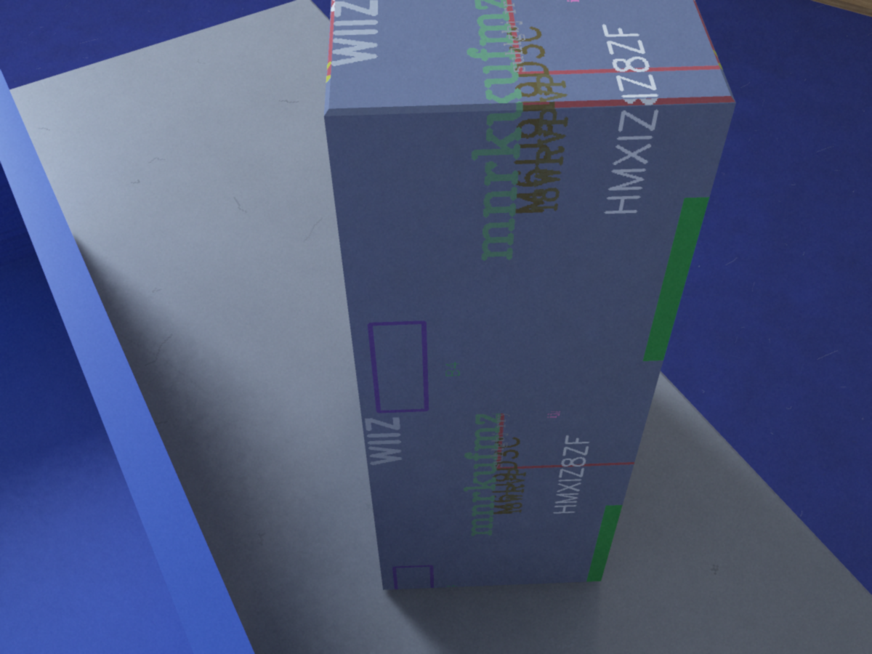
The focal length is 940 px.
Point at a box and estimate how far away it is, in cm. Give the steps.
Location: (514, 264)
Endpoints: (346, 295), (681, 295)
Apparent size = 681 − 346 = 335 px
Real size ≈ 6.4 cm
Distance = focal length × real size / apparent size = 940 × 6.4 / 335 = 18.0 cm
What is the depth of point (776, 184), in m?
1.47
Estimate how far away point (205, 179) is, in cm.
39.3
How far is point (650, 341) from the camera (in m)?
0.19
